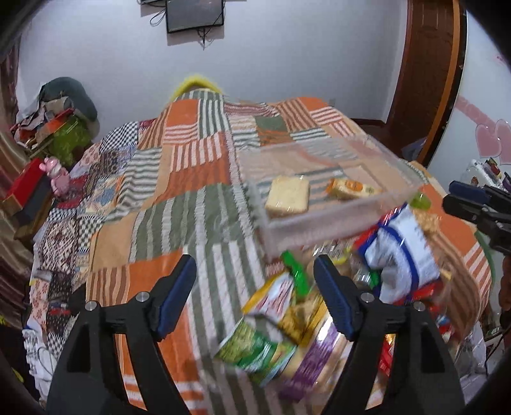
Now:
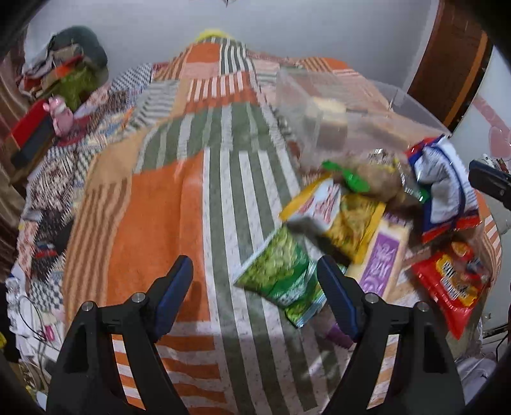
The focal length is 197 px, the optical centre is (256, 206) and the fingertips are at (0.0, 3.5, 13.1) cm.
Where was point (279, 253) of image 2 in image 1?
[241, 340]
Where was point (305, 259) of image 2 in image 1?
[261, 343]
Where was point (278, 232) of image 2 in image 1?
[241, 323]
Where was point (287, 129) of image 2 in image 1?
[255, 212]
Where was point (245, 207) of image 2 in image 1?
[219, 298]
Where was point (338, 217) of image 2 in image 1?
[288, 310]
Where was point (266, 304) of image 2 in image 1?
[238, 370]
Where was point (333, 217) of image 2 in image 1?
[285, 310]
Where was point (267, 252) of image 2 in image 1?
[233, 339]
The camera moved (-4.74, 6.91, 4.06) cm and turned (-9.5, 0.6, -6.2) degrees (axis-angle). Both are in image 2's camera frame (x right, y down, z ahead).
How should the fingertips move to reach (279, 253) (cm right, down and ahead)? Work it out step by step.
Match in image 1: (241, 340)
Lens distortion: too large to triangulate
Estimated depth ≈ 14.5 cm
Right of the camera ≈ 1.8 cm
Down from the camera ≈ 3.6 cm
From the fingertips = (right, down, depth) − fingertips = (1.8, 3.6, 14.5) − (0.0, 3.5, 13.1) = (1.8, 0.1, 1.4) cm
Would the fingertips close on that exact spot? maybe
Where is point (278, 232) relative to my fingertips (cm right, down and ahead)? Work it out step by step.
Match in image 1: (241, 323)
Lens distortion: too large to triangulate
Estimated depth ≈ 15.4 cm
Right of the camera = (x − centre x) × depth ÷ focal length = (278 − 256) × 15.4 ÷ 197 = 1.7 cm
Down from the camera = (y − centre y) × depth ÷ focal length = (232 − 206) × 15.4 ÷ 197 = 2.0 cm
From the fingertips = (right, down, depth) − fingertips = (1.7, 2.0, 15.4) − (0.0, 3.5, 13.1) = (1.7, -1.5, 2.3) cm
Would the fingertips close on that exact spot? no
